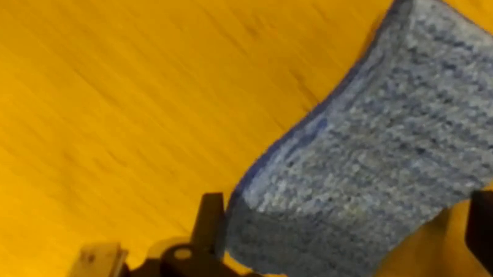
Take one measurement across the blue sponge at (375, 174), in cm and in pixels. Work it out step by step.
Actual span ≈ 10.1 cm
Opposite edges: (289, 276), (492, 36)
Span in pixels = √((492 − 289)² + (276 − 36)²) = 314 px
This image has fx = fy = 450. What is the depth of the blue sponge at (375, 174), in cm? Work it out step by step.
Depth = focal length × actual span ÷ span in pixels = 450 × 10.1 ÷ 314 = 14.5 cm
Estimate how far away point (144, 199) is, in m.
0.19
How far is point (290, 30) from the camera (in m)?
0.15
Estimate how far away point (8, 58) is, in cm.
16.2
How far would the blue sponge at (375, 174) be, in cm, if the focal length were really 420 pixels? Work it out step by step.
Depth = focal length × actual span ÷ span in pixels = 420 × 10.1 ÷ 314 = 13.5 cm
